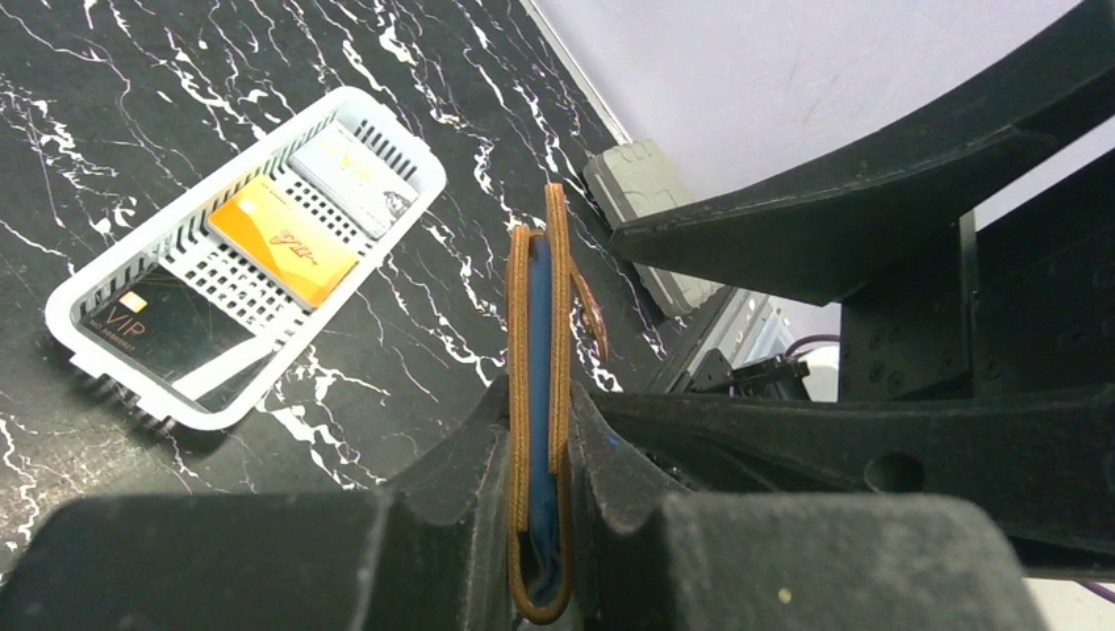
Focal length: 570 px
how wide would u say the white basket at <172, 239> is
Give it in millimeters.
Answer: 113 mm, roughly.
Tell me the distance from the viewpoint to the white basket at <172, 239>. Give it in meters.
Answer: Around 0.34 m.
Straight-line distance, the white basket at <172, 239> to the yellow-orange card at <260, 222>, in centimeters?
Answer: That's roughly 5 cm.
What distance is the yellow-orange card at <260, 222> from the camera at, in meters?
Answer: I'd estimate 0.38 m.
